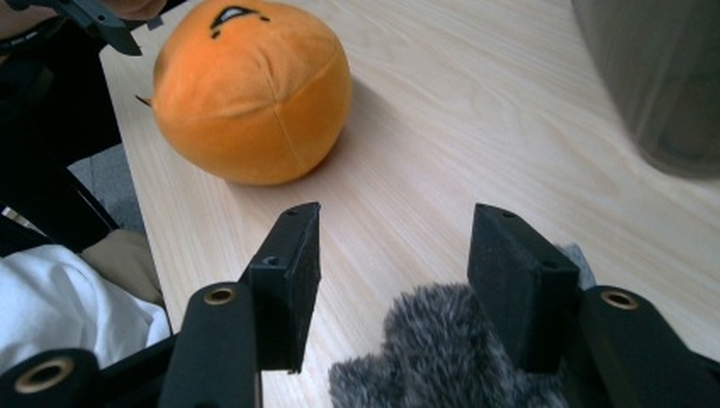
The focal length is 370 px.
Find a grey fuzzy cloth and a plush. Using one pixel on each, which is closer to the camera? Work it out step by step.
Grey fuzzy cloth: pixel (427, 368), depth ≈ 15.0 cm
Plush: pixel (250, 102), depth ≈ 18.4 cm
Comparison: 15.0 < 18.4
Closer: grey fuzzy cloth
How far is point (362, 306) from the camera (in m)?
0.192
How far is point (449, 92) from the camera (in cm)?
27.2
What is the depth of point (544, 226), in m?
0.192
